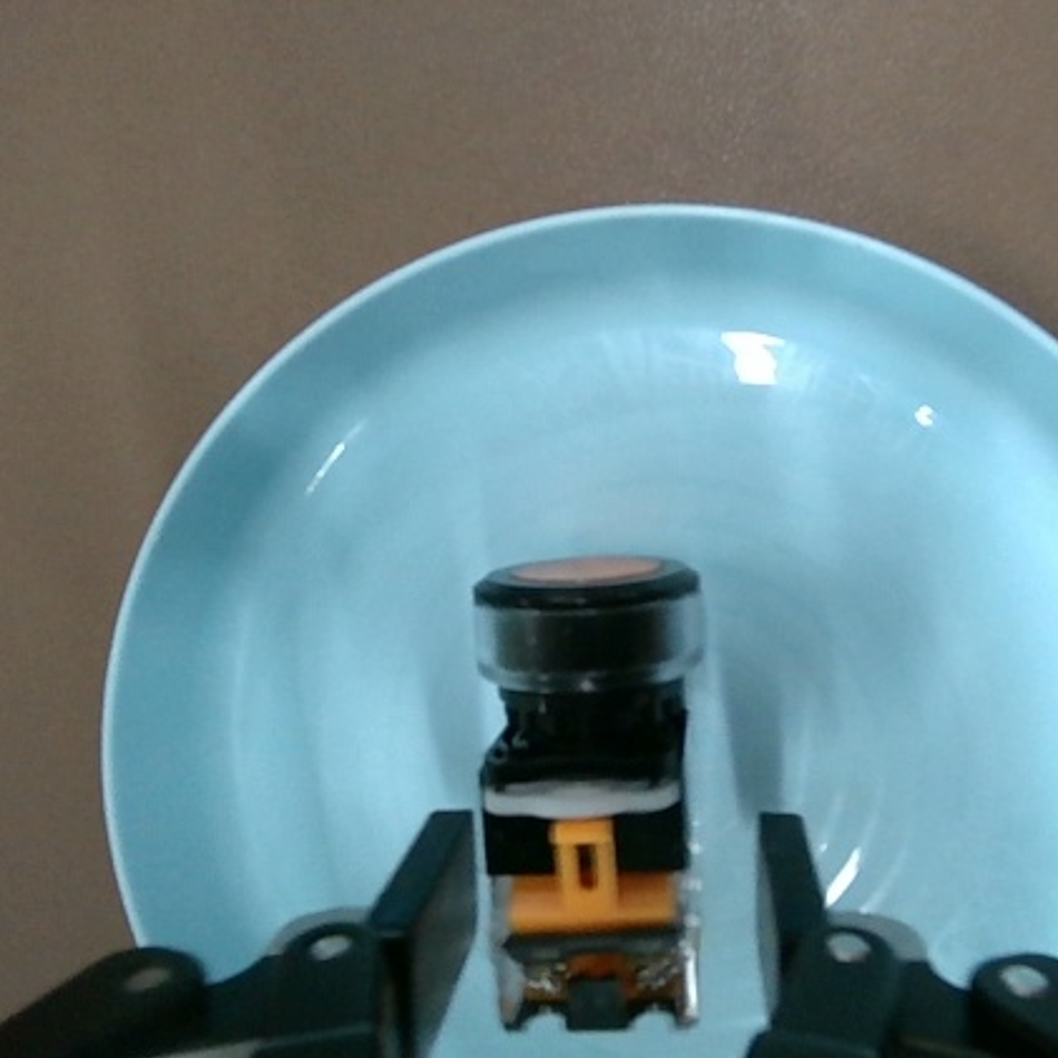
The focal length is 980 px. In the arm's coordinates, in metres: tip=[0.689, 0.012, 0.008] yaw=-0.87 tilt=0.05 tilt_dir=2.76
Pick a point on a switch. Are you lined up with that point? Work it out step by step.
Switch: pixel (594, 634)
Where the gripper would land: (612, 898)
Gap right in the picture ≈ 0.001 m
Gap up in the picture ≈ 0.051 m
Picture right, in the arm's axes = (cos(yaw), sin(yaw)) = (cos(-0.87), sin(-0.87)) = (0.645, -0.764)
Picture up, in the arm's axes = (-sin(yaw), cos(yaw)) = (0.764, 0.645)
Move = gap right × picture right + gap up × picture up = 0.001 × (0.645, -0.764) + 0.051 × (0.764, 0.645) = (0.040, 0.032) m
New position = tip + move = (0.689, 0.012) + (0.040, 0.032) = (0.729, 0.044) m
Length of the move = √(0.040² + 0.032²) = 0.051 m
Lined up (within 0.02 m)? 0.051 ≥ 0.02, so no
